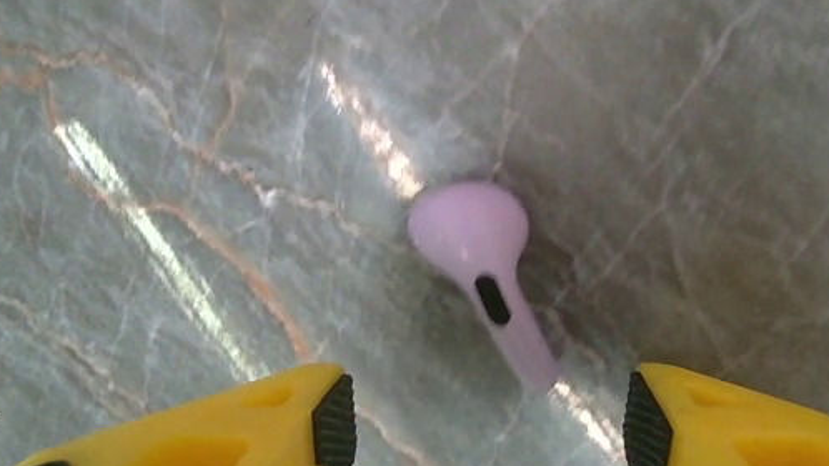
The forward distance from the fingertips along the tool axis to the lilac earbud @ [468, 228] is 0.7 centimeters.
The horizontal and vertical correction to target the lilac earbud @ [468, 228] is 0.3 centimeters left and 2.4 centimeters up.
